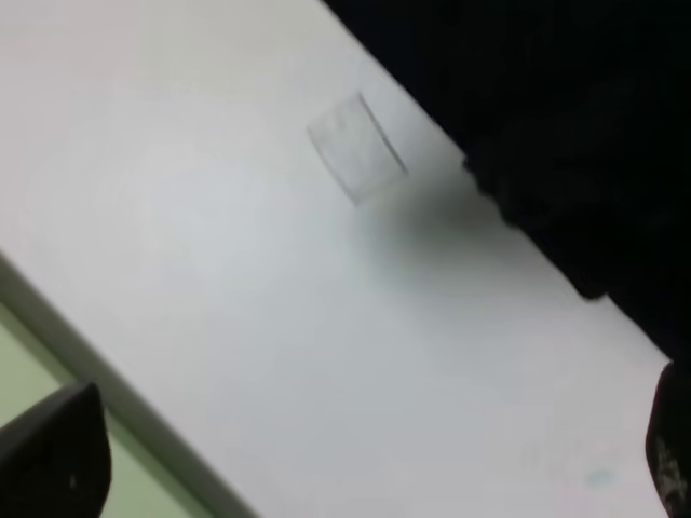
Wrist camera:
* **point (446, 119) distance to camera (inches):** 7
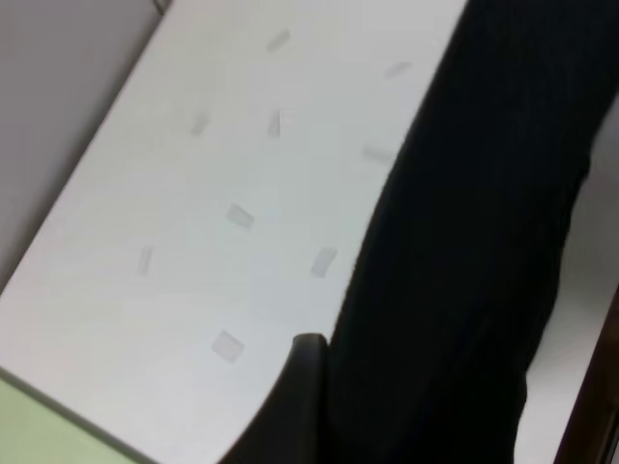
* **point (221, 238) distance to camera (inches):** 23
